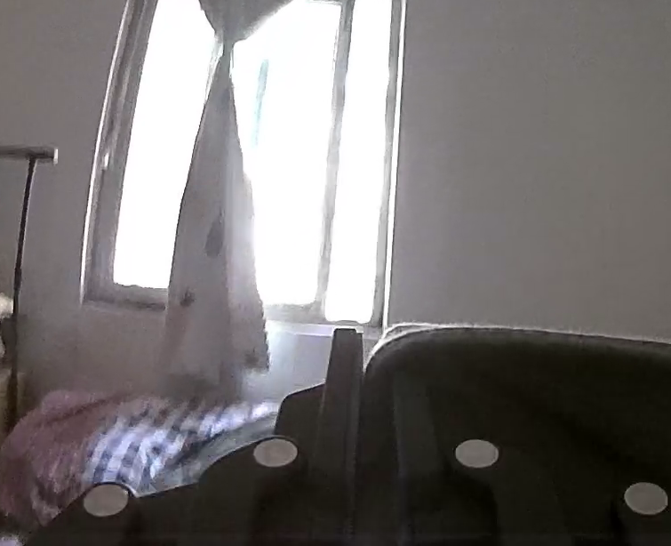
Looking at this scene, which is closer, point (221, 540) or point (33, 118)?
point (221, 540)

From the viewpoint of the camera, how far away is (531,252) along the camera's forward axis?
1.660 metres

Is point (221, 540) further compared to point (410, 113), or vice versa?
point (410, 113)

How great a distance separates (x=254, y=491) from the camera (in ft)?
0.246

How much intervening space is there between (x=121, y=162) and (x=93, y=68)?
350mm

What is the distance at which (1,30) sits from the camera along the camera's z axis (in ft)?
5.470

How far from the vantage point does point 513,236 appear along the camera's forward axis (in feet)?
5.449

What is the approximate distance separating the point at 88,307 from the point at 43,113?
691 millimetres

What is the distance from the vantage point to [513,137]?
65.50 inches

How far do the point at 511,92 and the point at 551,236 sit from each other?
489 millimetres

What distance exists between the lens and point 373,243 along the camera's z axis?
5.739 ft

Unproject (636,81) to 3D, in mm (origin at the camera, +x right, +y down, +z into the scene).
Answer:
(1080, -663, 1662)

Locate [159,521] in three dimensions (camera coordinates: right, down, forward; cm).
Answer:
(-2.6, 3.8, 7.3)

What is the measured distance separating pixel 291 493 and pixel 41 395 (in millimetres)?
1821

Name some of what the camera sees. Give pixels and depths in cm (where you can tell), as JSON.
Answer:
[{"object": "dark olive-green cotton T-shirt", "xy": [644, 414]}, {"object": "bright window", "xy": [254, 148]}, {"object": "purple-checked sheet", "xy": [163, 440], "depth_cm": 122.9}]

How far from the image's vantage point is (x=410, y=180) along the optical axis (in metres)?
1.670

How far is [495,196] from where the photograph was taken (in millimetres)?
1663

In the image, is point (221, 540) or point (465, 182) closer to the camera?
point (221, 540)
